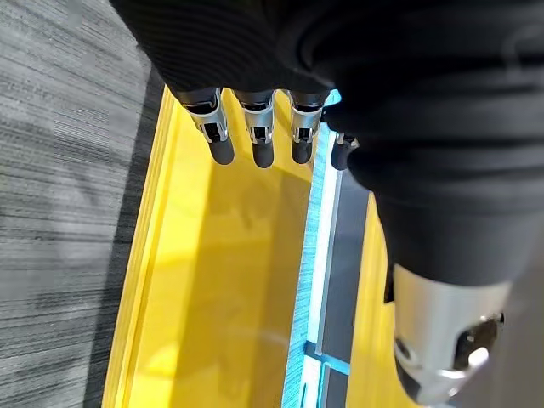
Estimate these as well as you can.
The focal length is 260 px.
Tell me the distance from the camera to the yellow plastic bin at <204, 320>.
The yellow plastic bin at <204, 320> appears at a camera distance of 39.7 cm.

